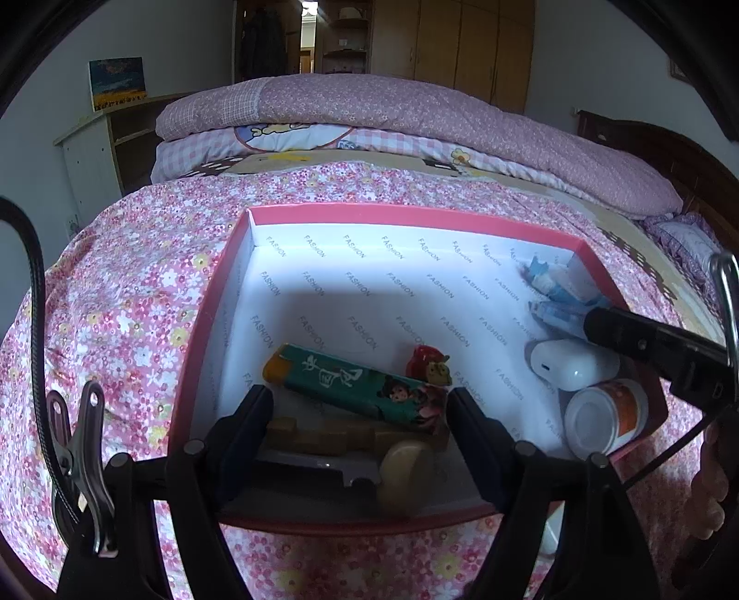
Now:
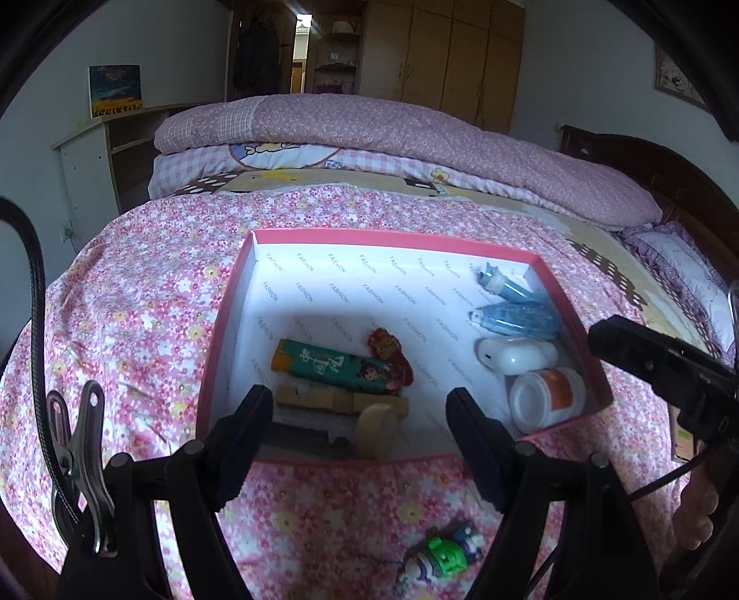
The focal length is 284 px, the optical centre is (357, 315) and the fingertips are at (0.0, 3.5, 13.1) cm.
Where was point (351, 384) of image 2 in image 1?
[369, 407]
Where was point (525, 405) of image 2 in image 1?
[584, 427]
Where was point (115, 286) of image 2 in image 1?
[98, 282]
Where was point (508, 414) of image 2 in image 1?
[561, 435]
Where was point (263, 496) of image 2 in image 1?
[262, 551]
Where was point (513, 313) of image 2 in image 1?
[566, 310]
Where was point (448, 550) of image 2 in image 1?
out of view
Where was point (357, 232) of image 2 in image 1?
[377, 209]
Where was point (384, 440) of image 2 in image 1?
[416, 484]
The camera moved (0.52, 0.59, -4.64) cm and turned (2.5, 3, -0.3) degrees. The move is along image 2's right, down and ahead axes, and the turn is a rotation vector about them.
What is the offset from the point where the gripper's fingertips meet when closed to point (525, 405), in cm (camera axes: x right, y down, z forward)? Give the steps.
In image 1: (584, 427)
Lens distortion: too large to triangulate
Depth by eye ≈ 15.7 cm
Right of the camera ≈ 11.2 cm
Down from the camera ≈ 6.0 cm
Offset = (right, down, depth) − fingertips = (11.2, 6.0, 15.7) − (0.0, 3.5, 13.1) = (11.2, 2.5, 2.6) cm
Between the fingers? no
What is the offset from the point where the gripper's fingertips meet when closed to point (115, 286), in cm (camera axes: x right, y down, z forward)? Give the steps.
In image 1: (98, 282)
Lens distortion: too large to triangulate
Depth by eye ≈ 20.6 cm
Right of the camera ≈ -24.3 cm
Down from the camera ≈ -3.0 cm
Offset = (right, down, depth) − fingertips = (-24.3, -3.0, 20.6) − (0.0, 3.5, 13.1) = (-24.3, -6.5, 7.5) cm
Between the fingers? no
